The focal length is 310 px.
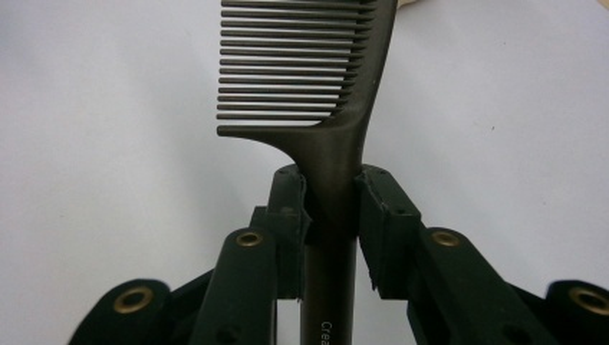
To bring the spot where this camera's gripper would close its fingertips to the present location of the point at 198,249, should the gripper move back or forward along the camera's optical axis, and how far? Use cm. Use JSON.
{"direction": "forward", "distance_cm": 6.5}

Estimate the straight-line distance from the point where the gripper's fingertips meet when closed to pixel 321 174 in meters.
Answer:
0.022

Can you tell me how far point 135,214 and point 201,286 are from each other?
0.139m

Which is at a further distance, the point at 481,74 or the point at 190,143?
the point at 481,74

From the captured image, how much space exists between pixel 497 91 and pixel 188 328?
0.244 meters

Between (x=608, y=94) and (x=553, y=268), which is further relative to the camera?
(x=608, y=94)

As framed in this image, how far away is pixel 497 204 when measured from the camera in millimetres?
195

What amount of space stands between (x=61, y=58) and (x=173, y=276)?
0.171 metres

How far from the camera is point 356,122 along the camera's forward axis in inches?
3.57

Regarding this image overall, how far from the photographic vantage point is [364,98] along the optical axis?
3.57 inches

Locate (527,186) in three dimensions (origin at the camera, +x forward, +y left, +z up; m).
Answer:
(0.200, -0.144, -0.009)

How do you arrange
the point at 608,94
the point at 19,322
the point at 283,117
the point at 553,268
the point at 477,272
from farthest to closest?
the point at 608,94 > the point at 553,268 > the point at 19,322 > the point at 283,117 > the point at 477,272

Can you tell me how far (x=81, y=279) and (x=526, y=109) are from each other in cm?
30.1

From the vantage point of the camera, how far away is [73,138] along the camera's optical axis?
0.195 meters

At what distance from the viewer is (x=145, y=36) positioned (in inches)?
8.73

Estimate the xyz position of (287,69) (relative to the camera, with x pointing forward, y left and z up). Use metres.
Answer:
(0.091, 0.005, 0.030)

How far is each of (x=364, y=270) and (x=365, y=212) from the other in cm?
10.2

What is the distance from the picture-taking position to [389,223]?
0.072 m

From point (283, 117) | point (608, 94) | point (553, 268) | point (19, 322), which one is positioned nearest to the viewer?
point (283, 117)

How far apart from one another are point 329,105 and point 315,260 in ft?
0.153

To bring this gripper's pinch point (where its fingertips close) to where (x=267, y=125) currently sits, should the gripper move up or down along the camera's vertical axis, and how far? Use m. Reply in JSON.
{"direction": "up", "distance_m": 0.020}

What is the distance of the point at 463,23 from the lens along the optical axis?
23.9cm

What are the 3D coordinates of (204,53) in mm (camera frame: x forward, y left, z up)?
(219, 70, 83)

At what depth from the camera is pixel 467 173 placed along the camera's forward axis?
200mm

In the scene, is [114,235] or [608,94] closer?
[114,235]

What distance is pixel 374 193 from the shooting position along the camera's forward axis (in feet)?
0.274

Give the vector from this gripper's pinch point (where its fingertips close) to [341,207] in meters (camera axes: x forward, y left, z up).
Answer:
(-0.019, -0.002, -0.004)
